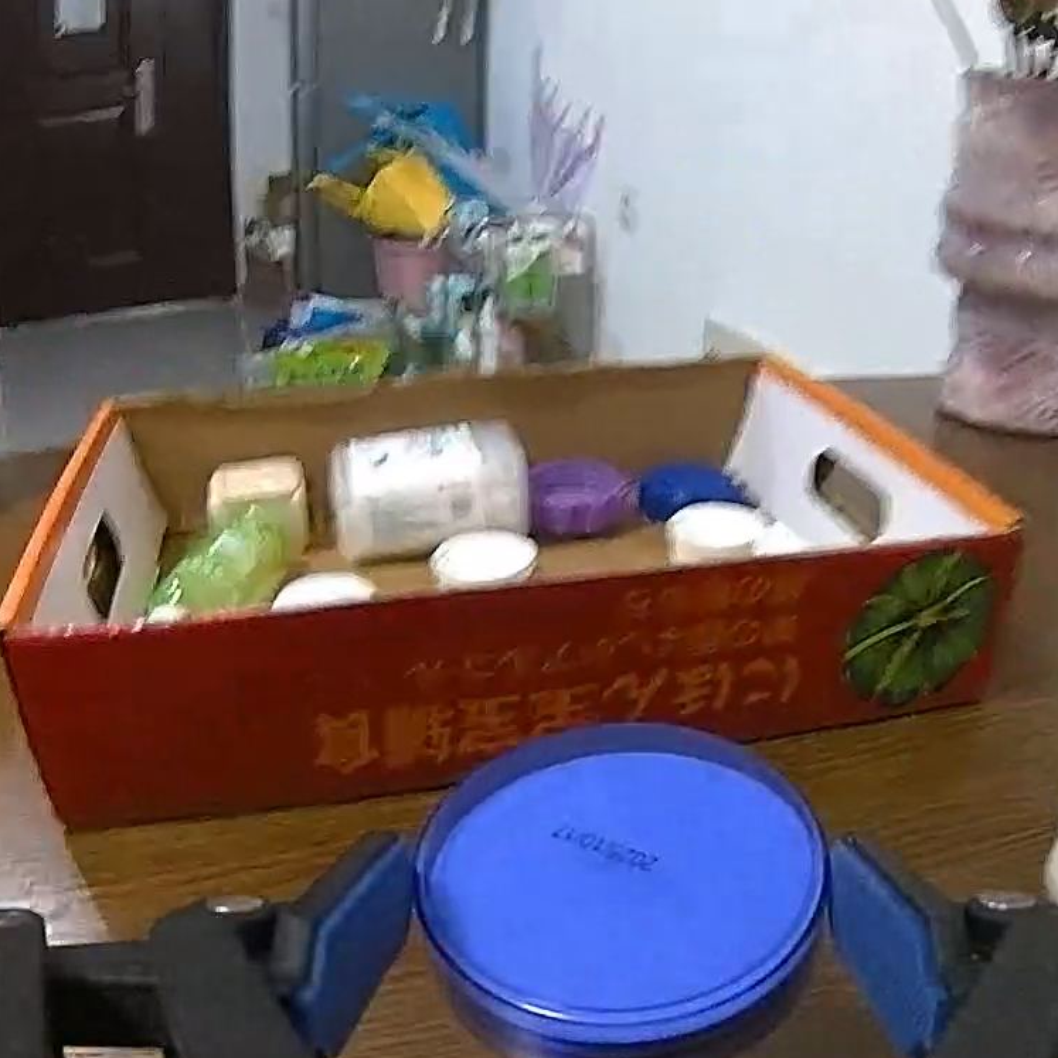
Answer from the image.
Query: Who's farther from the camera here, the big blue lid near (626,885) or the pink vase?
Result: The pink vase.
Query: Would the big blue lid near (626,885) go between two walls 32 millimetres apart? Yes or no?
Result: No.
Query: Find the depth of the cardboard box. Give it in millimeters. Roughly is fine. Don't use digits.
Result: Two hundred eighty-eight millimetres.
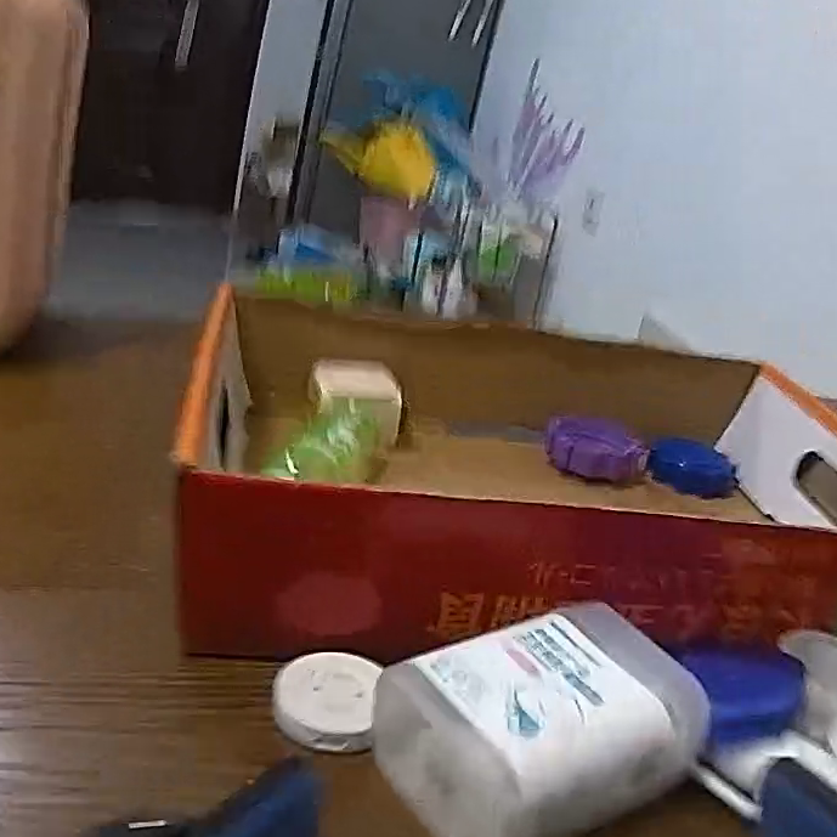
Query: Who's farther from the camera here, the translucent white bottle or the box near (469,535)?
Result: The box.
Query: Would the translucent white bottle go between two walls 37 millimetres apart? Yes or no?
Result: No.
